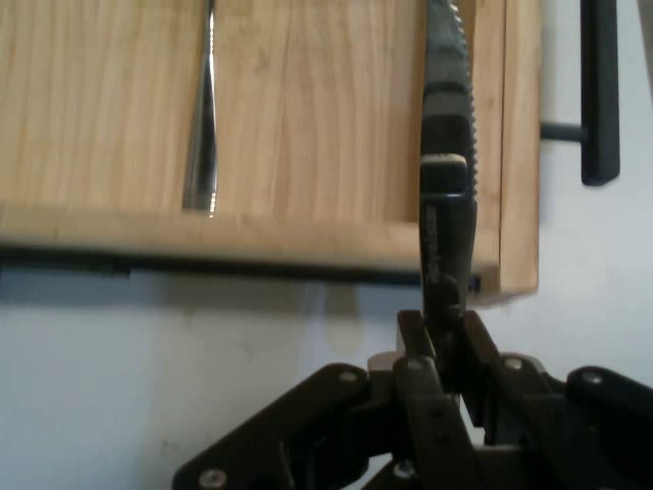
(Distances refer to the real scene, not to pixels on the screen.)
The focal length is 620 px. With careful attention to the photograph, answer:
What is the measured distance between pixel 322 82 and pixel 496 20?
12.3cm

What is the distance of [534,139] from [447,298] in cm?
14.0

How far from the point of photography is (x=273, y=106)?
38.2 cm

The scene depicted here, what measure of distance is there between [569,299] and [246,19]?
267mm

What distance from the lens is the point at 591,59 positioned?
33.4 centimetres

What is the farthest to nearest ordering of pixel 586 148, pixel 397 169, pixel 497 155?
pixel 397 169 > pixel 586 148 > pixel 497 155

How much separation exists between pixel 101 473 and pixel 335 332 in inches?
6.39

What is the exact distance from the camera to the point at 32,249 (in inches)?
12.30

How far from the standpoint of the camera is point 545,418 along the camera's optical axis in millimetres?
110

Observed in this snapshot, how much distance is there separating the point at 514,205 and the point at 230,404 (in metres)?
0.210

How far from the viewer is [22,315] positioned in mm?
390

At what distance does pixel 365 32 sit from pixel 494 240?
0.182 meters

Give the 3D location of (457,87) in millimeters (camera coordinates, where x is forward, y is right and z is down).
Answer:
(158, 33, -40)

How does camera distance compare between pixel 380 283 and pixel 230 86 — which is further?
pixel 230 86

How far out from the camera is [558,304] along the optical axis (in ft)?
1.256

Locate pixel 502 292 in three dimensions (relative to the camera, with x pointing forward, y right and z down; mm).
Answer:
(271, 77, 21)

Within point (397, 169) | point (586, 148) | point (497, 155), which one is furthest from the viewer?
point (397, 169)

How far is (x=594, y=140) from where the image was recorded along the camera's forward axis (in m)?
0.326

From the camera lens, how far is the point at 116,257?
319 millimetres

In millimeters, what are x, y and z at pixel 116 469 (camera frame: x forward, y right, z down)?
(372, -126, 135)

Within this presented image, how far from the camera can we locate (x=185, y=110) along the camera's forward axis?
382 millimetres

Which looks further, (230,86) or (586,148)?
(230,86)

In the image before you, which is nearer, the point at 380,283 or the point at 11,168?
the point at 380,283
